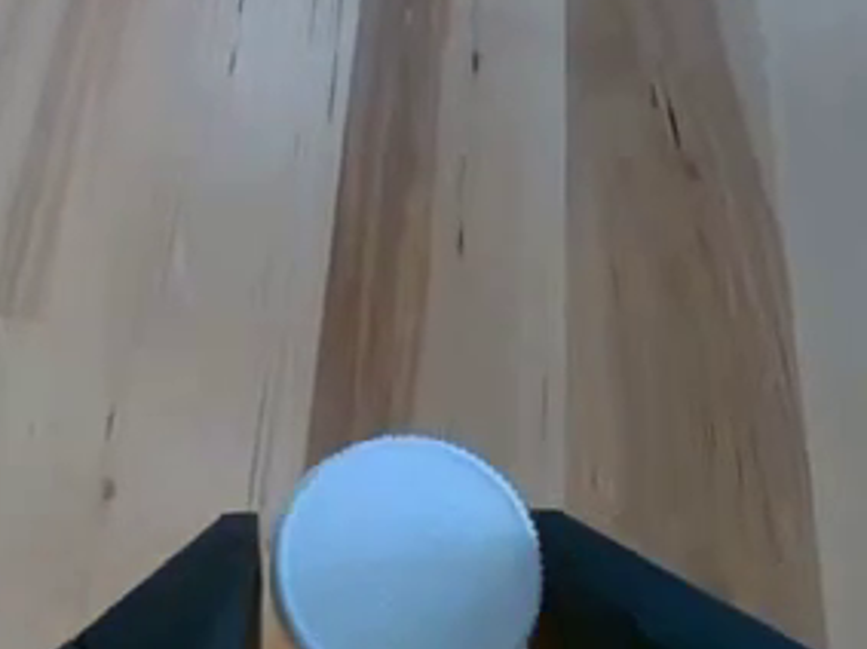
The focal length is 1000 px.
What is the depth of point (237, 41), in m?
0.200
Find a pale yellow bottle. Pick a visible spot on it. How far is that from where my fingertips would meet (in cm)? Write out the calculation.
Where the fingertips would meet: pixel (410, 551), depth ≈ 10.9 cm
Pale yellow bottle: pixel (405, 543), depth ≈ 9.4 cm
Ahead = object depth - fingertip depth = 9.4 - 10.9 = -1.5 cm
Right of the fingertips ≈ -0.2 cm
Down from the fingertips ≈ -0.3 cm
Distance = √(ahead² + right² + down²) = √((-1.5)² + (-0.2)² + (-0.3)²) = 1.5 cm
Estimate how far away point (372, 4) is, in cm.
20.8
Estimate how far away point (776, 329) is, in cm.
18.6
